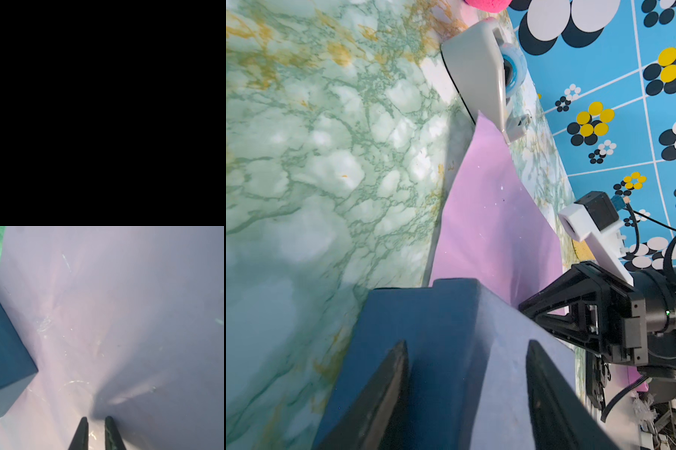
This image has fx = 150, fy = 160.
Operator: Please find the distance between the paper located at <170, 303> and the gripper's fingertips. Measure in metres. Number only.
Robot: 0.079
